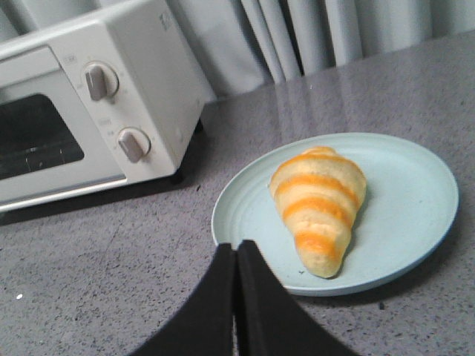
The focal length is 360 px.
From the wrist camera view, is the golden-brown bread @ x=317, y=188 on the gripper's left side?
No
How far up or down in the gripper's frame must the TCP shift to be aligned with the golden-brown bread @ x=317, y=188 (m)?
Move the gripper 0.046 m down.
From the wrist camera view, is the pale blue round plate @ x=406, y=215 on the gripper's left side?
No
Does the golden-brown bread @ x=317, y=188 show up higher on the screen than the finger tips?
Yes.
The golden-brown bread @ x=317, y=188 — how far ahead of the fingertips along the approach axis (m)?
About 0.171 m.
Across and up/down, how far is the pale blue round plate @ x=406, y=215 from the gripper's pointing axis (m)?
Move 0.135 m right and 0.067 m down.
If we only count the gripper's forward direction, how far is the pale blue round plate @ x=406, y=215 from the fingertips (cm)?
Around 16.3 cm to go.
